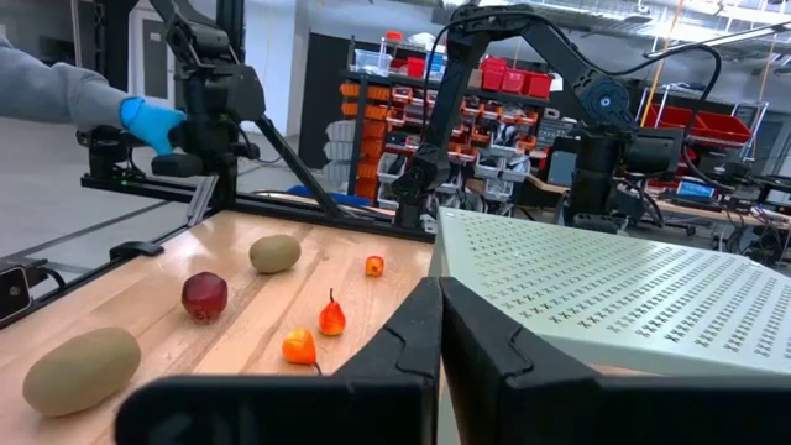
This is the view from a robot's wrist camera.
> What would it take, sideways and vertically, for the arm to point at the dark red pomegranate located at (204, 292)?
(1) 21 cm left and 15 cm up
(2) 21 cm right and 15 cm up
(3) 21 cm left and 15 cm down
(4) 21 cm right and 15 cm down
3
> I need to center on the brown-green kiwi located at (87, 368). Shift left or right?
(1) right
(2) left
2
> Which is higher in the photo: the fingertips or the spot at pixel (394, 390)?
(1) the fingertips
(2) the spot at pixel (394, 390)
1
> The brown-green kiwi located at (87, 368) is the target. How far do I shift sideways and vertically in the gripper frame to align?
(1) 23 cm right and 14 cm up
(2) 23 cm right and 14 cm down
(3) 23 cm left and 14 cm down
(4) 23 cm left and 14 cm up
3
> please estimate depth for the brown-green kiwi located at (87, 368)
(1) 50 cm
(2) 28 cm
2
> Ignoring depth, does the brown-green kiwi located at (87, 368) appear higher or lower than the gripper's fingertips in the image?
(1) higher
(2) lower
2
